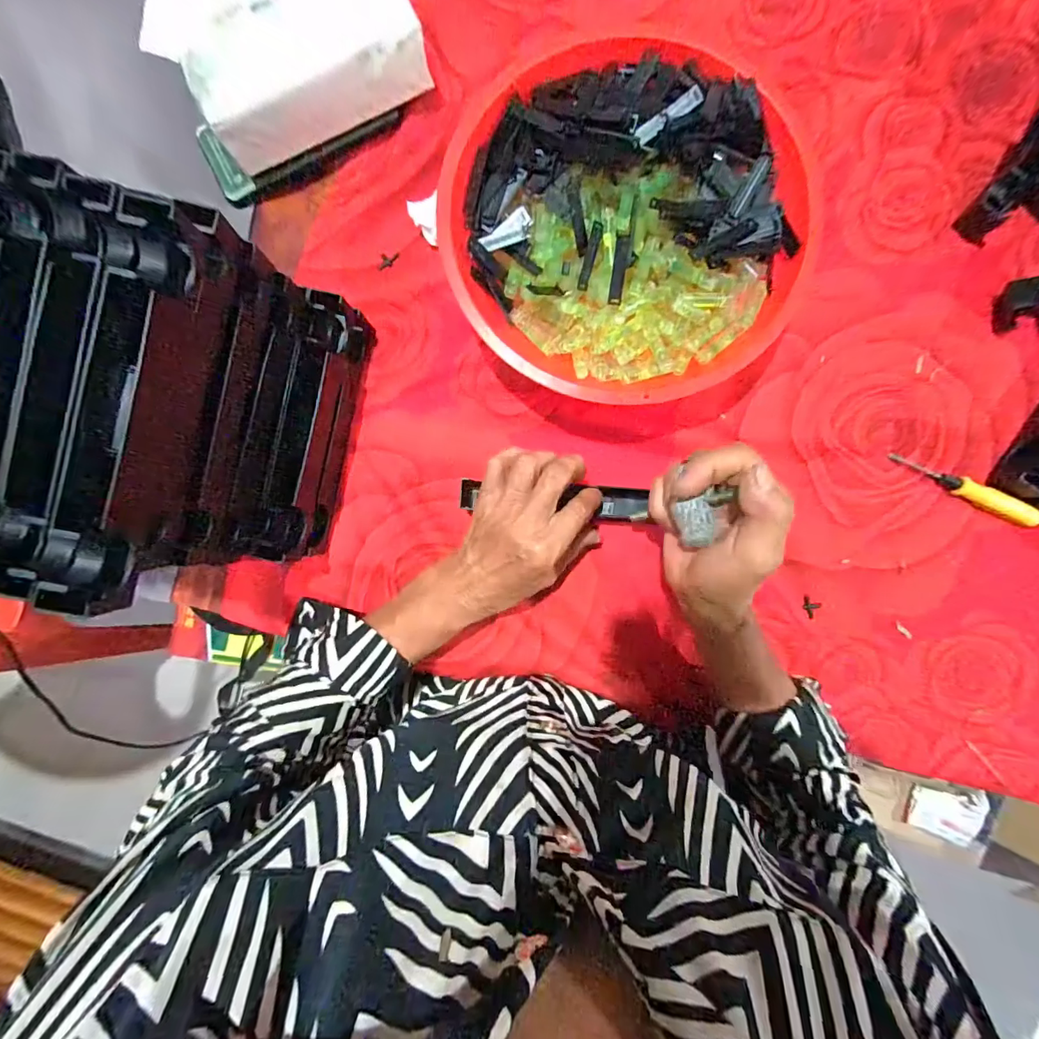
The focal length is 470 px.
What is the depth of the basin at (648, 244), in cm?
34.0
